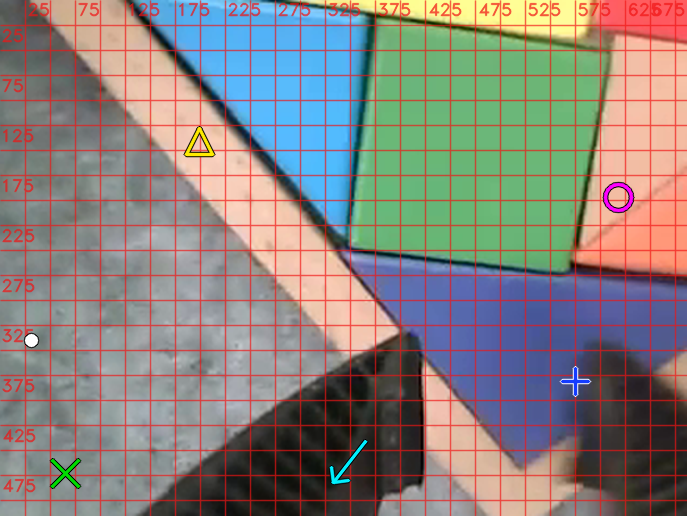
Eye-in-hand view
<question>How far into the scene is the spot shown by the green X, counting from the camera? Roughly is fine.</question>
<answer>approx. 175 mm</answer>
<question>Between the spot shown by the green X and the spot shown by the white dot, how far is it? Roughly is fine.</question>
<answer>approx. 24 mm</answer>
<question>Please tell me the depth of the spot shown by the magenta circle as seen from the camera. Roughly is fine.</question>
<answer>approx. 151 mm</answer>
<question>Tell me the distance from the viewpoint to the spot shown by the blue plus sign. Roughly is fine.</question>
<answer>approx. 162 mm</answer>
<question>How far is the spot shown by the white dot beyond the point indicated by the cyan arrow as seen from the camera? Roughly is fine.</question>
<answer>approx. 66 mm</answer>
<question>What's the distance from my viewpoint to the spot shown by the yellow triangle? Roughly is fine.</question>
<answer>approx. 152 mm</answer>
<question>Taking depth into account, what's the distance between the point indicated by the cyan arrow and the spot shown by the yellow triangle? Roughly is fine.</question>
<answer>approx. 68 mm</answer>
